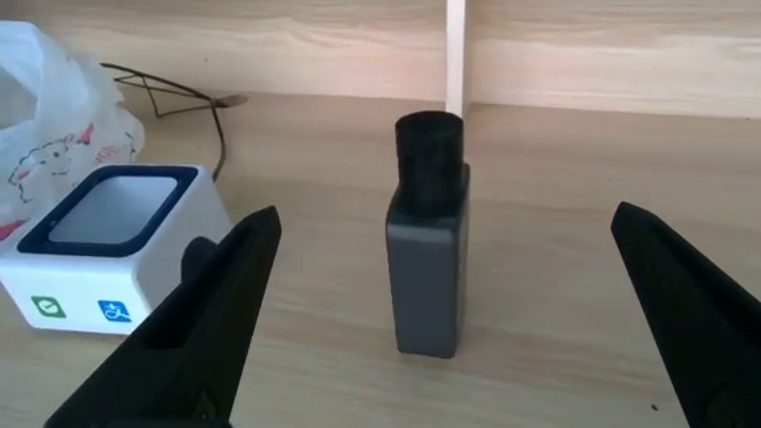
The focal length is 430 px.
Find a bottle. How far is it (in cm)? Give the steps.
Position in the image: (427, 269)
Edge pixels: (387, 232), (466, 235)
Size in pixels = sqrt((466 - 387)^2 + (235 - 232)^2) = 79 px
True size ≈ 3.8 cm
Depth = focal length * true size / size in pixels = 430 * 3.8 / 79 = 20.7 cm
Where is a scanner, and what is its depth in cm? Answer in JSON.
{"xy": [100, 242], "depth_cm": 26.5}
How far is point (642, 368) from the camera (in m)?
0.25
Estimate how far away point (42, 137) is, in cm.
36.8
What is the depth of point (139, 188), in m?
0.30
